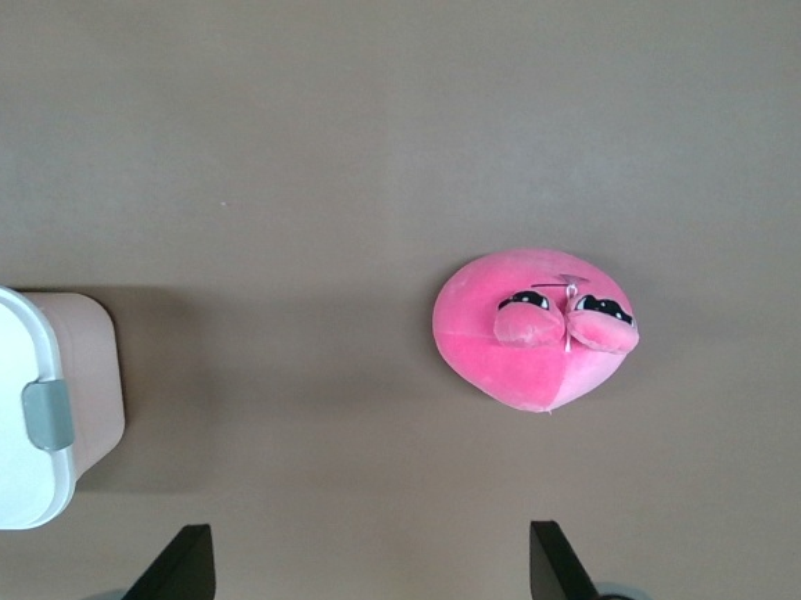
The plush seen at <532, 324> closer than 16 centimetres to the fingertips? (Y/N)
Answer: N.
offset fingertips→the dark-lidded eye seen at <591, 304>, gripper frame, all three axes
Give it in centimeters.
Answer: 15.6 centimetres right, 5.4 centimetres up, 26.0 centimetres forward.
